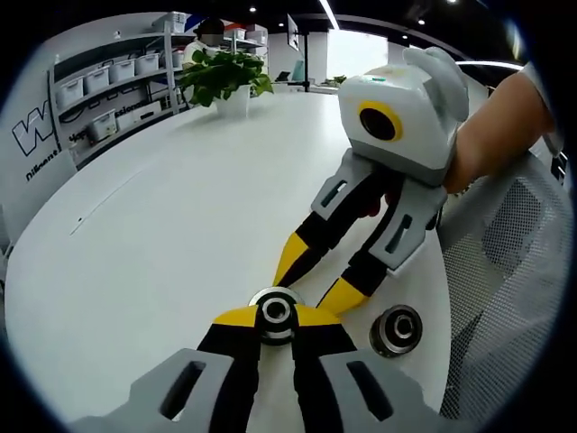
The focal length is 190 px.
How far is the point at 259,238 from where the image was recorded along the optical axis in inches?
7.77

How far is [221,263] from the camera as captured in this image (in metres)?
0.173

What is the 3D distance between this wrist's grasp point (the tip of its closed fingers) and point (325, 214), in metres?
0.072

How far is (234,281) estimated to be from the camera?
159mm

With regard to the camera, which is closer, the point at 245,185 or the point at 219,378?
the point at 219,378

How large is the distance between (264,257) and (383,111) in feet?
0.506

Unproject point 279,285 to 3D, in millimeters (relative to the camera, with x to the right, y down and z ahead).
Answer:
(-6, 52, 146)

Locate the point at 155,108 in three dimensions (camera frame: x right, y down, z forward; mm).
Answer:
(-1587, -1351, 1629)

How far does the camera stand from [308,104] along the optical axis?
850mm

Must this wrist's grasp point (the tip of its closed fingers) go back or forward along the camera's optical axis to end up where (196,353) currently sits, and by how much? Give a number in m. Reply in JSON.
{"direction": "back", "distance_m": 0.063}

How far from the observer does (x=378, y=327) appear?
4.43 inches

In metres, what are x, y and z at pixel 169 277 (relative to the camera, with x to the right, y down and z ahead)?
(-0.116, 0.057, 0.158)

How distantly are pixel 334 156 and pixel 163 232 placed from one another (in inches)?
12.59

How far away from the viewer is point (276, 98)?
1.034m

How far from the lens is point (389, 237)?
0.105 m

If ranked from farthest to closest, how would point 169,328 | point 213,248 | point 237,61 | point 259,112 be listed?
point 259,112 > point 237,61 > point 213,248 > point 169,328

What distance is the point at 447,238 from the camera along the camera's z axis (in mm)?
194

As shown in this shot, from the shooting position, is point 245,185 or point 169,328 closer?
point 169,328

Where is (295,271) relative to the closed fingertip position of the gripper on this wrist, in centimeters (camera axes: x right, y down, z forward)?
(0.4, -1.8, 3.2)

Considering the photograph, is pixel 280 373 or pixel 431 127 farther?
pixel 280 373

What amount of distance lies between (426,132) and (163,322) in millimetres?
229

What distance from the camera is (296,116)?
606 mm

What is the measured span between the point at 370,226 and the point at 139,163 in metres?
0.531

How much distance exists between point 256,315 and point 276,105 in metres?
0.918

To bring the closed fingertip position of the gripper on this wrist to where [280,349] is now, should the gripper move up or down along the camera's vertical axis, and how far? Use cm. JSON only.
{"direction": "down", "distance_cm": 3.7}

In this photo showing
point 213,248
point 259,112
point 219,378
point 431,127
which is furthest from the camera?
point 259,112

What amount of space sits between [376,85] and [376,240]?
9.1cm
